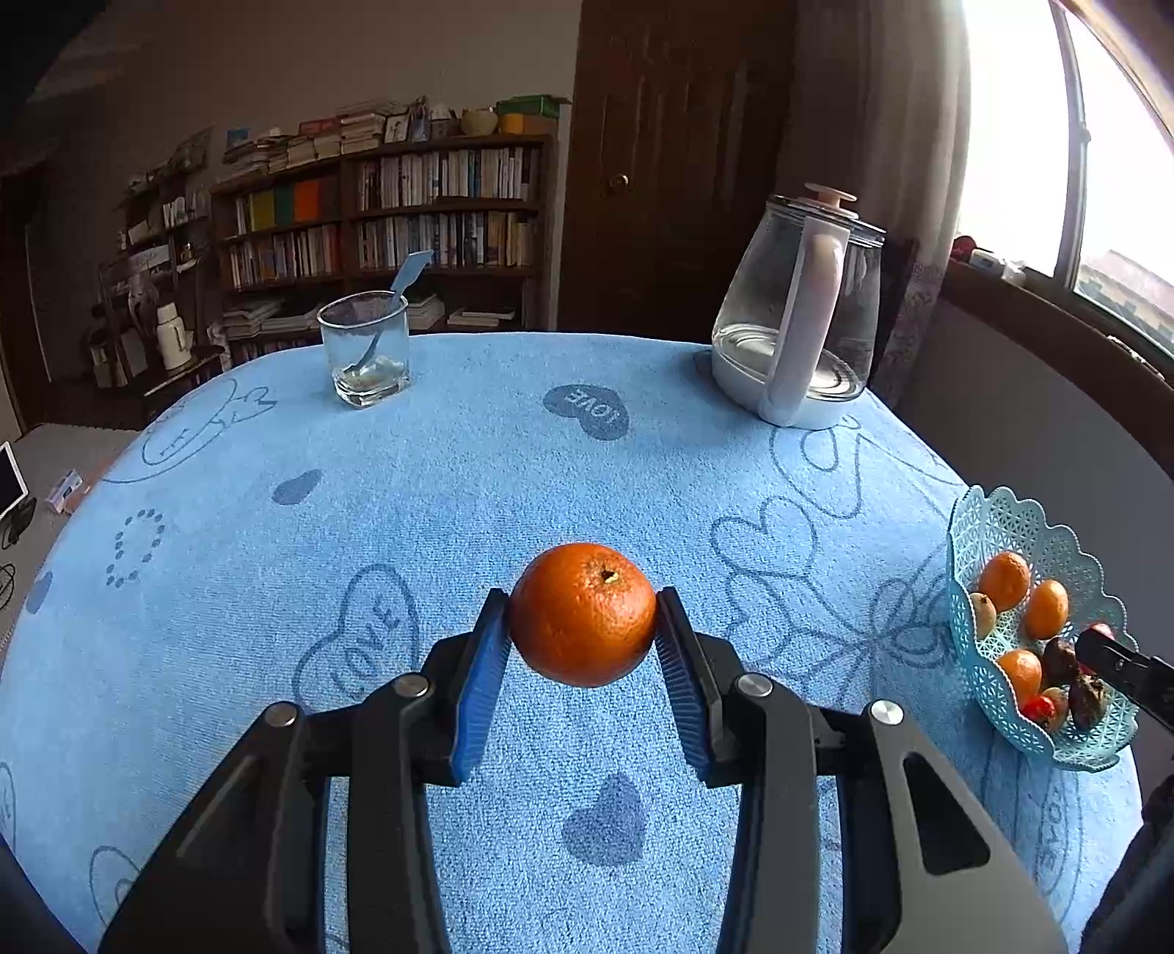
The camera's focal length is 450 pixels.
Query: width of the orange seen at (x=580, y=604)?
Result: 3.7 cm
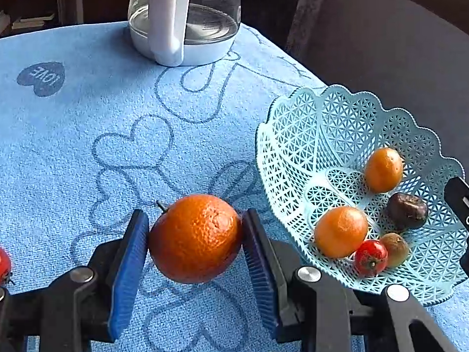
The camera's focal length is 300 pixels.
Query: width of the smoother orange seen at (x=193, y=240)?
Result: 3.7 cm
